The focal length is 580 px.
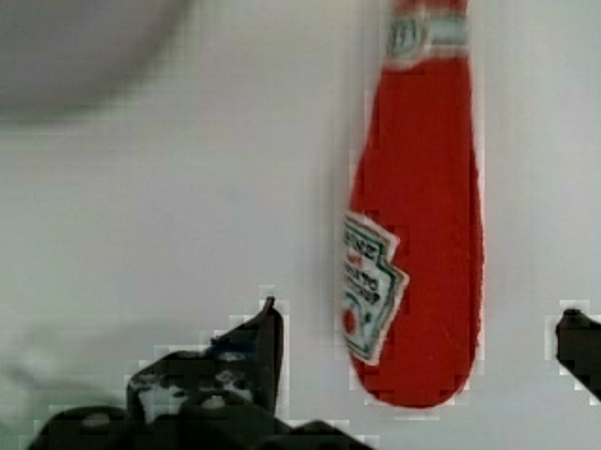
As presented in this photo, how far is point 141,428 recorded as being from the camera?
0.100 m

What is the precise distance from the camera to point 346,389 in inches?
11.56

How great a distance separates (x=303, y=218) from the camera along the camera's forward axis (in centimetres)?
30.0

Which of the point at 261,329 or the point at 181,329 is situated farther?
the point at 181,329

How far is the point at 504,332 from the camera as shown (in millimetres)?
297

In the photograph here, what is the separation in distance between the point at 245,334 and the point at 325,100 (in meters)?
0.185

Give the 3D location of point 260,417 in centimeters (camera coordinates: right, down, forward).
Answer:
(-0.7, 3.2, 9.8)

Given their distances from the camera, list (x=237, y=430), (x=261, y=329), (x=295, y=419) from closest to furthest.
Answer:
(x=237, y=430), (x=261, y=329), (x=295, y=419)

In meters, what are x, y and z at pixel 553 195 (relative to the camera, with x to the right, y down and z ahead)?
(0.132, -0.015, 0.302)

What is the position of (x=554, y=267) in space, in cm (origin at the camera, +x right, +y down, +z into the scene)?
(13.2, 2.2, 30.0)

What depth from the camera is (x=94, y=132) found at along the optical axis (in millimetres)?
302

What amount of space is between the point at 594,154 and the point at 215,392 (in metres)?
0.270

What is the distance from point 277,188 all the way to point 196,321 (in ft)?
0.262

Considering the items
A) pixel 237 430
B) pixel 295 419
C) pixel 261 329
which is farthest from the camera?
pixel 295 419

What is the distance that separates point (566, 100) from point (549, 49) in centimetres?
2.8

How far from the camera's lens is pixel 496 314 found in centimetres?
29.8

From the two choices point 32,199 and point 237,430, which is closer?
point 237,430

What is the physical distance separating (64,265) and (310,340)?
13.3cm

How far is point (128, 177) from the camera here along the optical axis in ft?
0.992

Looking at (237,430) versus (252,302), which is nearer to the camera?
(237,430)

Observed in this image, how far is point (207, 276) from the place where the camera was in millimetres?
299

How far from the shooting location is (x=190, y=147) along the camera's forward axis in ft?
0.986

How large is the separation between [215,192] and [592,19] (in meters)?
0.218
